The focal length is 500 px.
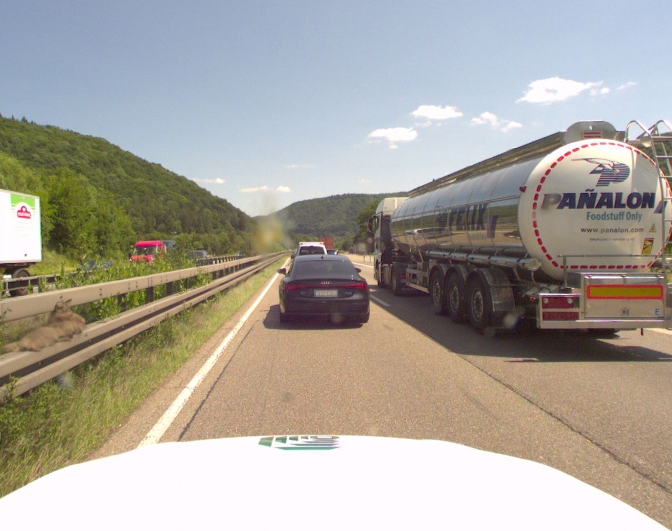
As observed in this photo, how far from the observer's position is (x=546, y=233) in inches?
285

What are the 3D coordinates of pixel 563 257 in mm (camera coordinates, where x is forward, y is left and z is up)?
(7329, -3177, 125)

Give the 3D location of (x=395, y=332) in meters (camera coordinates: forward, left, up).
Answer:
(9.08, -1.04, -1.19)

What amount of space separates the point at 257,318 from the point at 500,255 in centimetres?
521

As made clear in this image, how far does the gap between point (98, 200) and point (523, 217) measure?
62.3 m

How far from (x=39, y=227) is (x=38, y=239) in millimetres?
525

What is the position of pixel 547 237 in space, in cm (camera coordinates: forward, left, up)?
(727, -293, 39)

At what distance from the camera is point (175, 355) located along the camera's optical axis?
6710 millimetres

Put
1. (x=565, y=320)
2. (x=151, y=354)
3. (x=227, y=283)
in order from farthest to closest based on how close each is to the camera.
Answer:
(x=227, y=283), (x=565, y=320), (x=151, y=354)

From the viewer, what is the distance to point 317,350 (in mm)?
7444

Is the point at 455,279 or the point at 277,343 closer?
the point at 277,343

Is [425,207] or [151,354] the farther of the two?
[425,207]

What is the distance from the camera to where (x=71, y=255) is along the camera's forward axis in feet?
173

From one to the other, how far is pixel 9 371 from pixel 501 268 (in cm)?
751

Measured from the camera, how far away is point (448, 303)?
1095 cm

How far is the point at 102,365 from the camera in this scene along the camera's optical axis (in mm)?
5236

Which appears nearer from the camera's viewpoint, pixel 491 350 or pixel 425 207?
pixel 491 350

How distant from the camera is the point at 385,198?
19.4 meters

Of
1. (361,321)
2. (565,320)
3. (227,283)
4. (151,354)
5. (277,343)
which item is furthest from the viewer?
(227,283)

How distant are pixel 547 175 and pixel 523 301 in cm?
215

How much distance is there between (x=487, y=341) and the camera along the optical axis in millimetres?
8264

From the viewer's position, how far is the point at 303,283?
9404 mm

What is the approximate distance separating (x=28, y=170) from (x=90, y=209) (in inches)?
317
